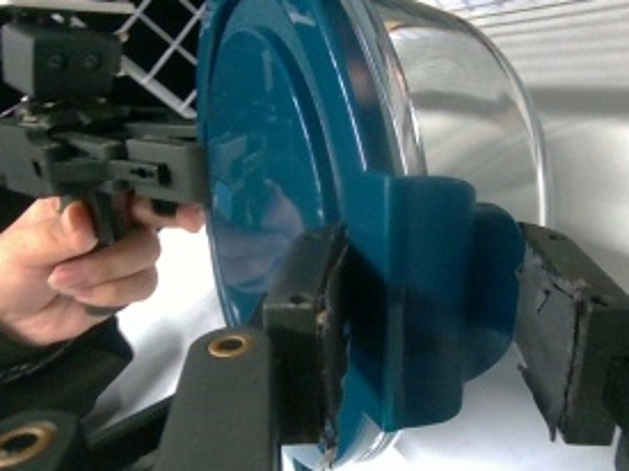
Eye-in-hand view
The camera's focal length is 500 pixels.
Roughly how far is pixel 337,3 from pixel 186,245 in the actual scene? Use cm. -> Roughly 41.9 centimetres
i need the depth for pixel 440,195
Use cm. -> Roughly 8.0 centimetres
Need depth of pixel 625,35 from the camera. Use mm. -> Roughly 195 millimetres
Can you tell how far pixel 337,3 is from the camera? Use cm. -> Roughly 9.0 centimetres
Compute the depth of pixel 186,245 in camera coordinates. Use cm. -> Roughly 48.7 centimetres
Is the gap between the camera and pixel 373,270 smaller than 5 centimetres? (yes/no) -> No
